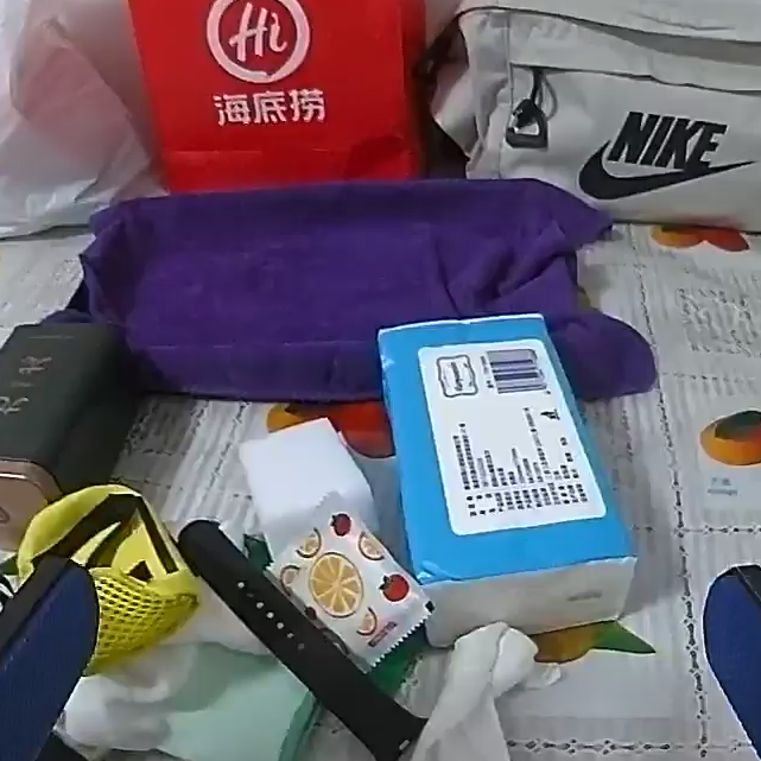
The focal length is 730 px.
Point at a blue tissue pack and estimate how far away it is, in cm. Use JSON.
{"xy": [513, 528], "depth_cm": 28.0}
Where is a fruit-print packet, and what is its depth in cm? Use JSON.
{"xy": [335, 571], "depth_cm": 28.6}
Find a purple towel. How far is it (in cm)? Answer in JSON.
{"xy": [249, 293], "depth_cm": 51.4}
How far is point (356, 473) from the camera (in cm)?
32.0
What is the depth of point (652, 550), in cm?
33.5
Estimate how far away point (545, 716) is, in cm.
27.0
